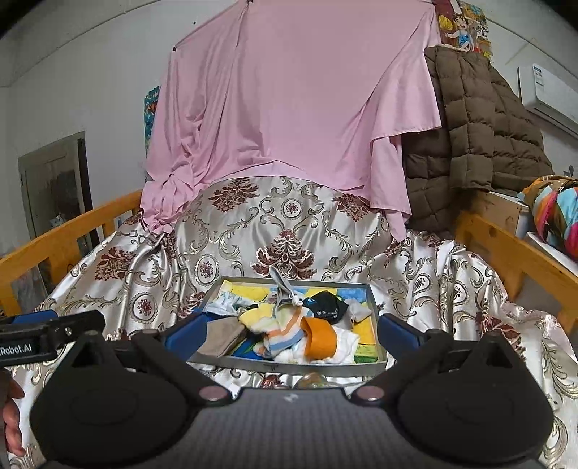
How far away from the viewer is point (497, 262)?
0.504 metres

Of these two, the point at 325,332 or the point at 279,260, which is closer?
the point at 325,332

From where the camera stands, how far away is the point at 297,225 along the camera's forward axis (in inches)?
28.39

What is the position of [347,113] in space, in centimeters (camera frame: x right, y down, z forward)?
(22.8, -56.9, 98.8)

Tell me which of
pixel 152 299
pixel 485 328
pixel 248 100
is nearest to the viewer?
pixel 485 328

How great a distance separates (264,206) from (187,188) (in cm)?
40.7

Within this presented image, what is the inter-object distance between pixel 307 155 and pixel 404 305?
0.725 meters

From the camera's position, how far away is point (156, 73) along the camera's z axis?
99.5 cm

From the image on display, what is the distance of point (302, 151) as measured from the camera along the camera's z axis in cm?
102.9

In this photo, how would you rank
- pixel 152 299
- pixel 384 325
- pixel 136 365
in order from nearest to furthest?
pixel 136 365, pixel 384 325, pixel 152 299

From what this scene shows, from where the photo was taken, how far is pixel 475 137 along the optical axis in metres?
0.540

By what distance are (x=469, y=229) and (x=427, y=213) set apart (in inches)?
5.84

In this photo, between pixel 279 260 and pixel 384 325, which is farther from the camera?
pixel 279 260

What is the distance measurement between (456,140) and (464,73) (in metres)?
0.240

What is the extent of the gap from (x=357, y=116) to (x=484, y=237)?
712 mm

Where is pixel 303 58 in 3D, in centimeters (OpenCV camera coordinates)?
(4.9, -82.0, 92.3)

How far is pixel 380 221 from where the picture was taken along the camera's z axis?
2.496 feet

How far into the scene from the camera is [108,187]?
122.8 centimetres

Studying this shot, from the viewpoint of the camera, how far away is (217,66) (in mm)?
954

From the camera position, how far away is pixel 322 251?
691mm

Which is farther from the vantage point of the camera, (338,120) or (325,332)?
(338,120)

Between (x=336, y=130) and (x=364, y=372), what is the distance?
3.107 feet

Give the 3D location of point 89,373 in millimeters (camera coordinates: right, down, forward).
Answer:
(-53, 32, 50)
